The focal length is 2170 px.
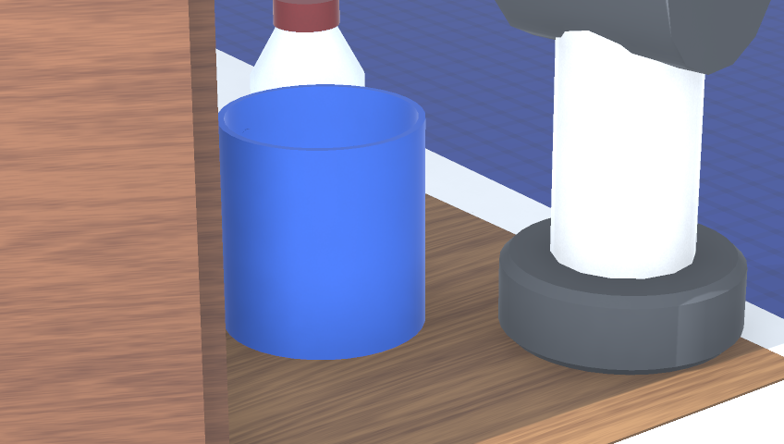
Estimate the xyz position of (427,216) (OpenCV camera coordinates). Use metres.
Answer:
(0.017, -0.002, 1.053)

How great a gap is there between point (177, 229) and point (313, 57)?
257 mm

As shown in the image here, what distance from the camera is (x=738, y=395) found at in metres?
0.868

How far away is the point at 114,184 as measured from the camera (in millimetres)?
713

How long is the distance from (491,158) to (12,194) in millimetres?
2301

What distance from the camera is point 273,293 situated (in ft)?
2.934

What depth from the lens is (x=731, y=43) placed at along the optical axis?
0.862m

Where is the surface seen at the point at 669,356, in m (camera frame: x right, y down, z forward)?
(0.113, 0.055, 0.881)

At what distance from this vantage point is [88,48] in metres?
0.695

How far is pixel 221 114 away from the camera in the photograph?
910 mm

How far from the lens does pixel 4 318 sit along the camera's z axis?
0.724 meters

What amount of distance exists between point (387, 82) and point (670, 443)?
8.222 ft

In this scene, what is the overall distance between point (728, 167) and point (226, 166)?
6.982ft

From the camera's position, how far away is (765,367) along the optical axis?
89.2 cm

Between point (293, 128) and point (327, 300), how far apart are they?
0.096 meters

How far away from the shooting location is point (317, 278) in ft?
2.910

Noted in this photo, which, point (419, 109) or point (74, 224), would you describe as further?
point (419, 109)

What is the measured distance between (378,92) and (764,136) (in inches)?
86.82

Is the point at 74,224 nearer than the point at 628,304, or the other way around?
the point at 74,224

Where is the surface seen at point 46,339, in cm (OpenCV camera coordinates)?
(-11.6, 4.0, 72.9)
